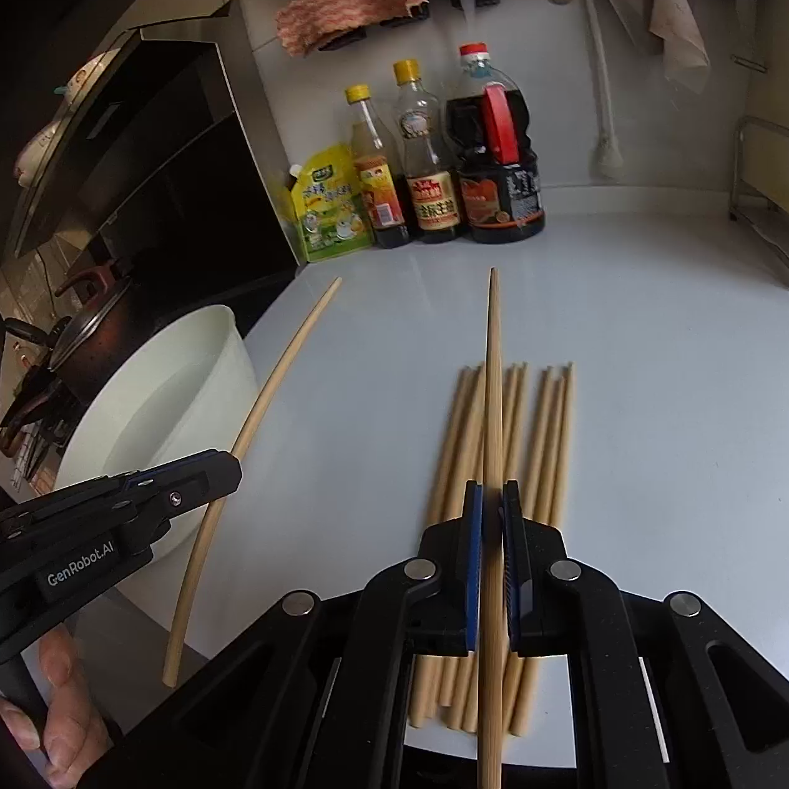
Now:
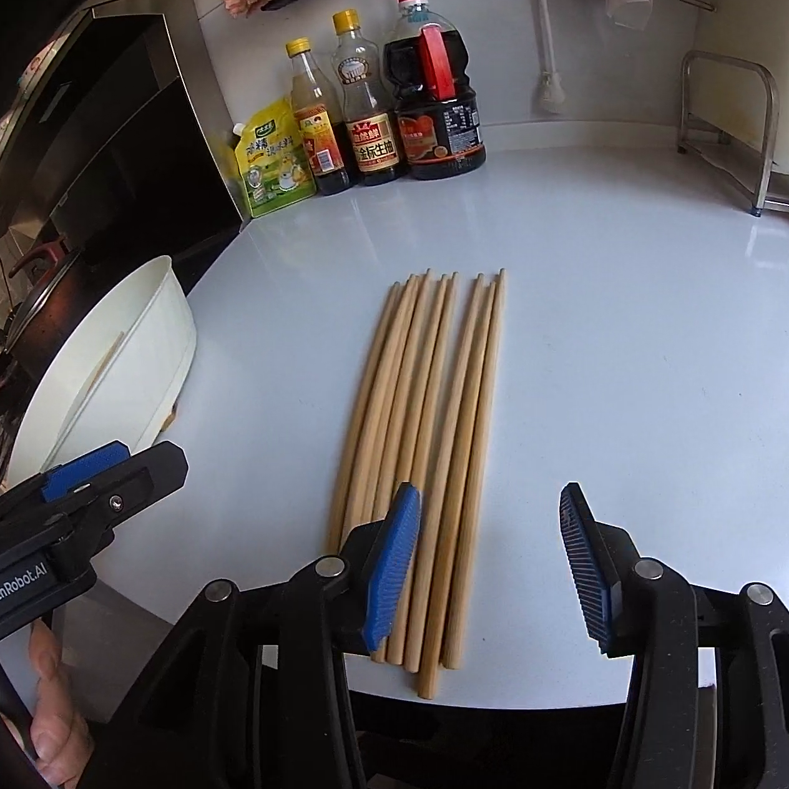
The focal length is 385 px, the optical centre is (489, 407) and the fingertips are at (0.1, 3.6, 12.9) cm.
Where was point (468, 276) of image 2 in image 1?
[538, 367]
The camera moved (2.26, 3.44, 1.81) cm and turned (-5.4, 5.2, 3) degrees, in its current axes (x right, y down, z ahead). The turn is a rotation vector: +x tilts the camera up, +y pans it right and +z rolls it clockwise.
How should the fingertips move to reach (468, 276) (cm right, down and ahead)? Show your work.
In image 1: (538, 367)
Lens distortion: too large to triangulate
Depth by eye ≈ 26.6 cm
Right of the camera ≈ -1.5 cm
Down from the camera ≈ -9.5 cm
Offset = (right, down, depth) - fingertips = (-1.5, -9.5, 26.6) - (0.1, 3.6, 12.9) = (-1.6, -13.1, 13.7) cm
Between the fingers? no
